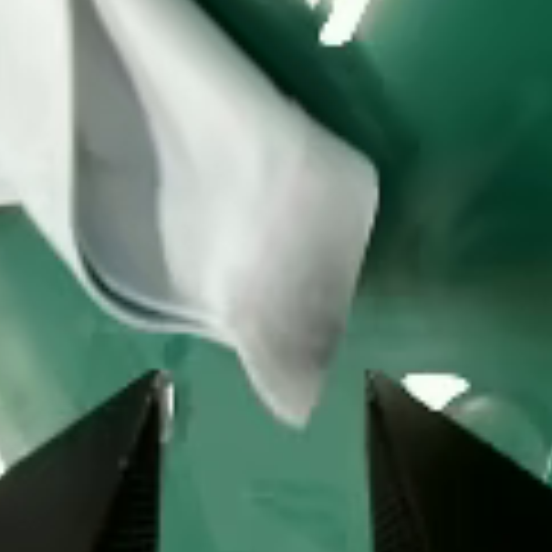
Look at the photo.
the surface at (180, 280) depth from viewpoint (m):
0.185
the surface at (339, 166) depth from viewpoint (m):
0.163
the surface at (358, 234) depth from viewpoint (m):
0.168
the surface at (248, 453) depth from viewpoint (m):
0.234
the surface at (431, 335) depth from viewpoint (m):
0.194
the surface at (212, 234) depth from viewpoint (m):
0.177
